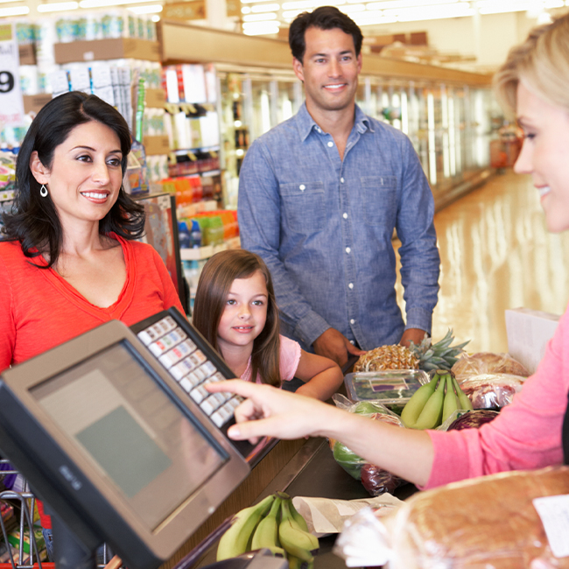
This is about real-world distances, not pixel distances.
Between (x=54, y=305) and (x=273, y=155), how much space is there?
1281 mm

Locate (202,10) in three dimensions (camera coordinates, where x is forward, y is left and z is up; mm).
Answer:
(8117, 1018, 3414)

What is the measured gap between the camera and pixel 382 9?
14.6 meters

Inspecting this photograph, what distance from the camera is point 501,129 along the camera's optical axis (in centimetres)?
2186

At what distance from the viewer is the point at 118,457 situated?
2.32 ft

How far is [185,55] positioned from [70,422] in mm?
4722

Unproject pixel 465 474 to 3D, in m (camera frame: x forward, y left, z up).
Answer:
(1.13, -0.31, -0.33)

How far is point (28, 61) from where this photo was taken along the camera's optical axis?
4.01 m

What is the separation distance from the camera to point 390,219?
2719mm

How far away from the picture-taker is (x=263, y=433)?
88 centimetres

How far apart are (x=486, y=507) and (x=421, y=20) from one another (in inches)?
856

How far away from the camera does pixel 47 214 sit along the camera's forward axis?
1793mm

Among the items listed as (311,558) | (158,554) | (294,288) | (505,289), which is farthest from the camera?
(505,289)

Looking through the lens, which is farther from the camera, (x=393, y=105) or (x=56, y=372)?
(x=393, y=105)

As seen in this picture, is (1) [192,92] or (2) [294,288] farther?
(1) [192,92]

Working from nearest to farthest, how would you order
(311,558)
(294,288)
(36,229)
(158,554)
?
(158,554) < (311,558) < (36,229) < (294,288)

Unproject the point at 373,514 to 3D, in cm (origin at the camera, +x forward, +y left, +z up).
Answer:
(76, -10, -27)

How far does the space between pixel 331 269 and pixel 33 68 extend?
2.57 m

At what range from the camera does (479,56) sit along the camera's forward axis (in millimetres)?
20031

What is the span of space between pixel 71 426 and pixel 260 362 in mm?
1417

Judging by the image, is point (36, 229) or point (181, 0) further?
point (181, 0)

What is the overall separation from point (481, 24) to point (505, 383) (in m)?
22.0

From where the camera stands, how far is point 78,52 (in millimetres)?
3984
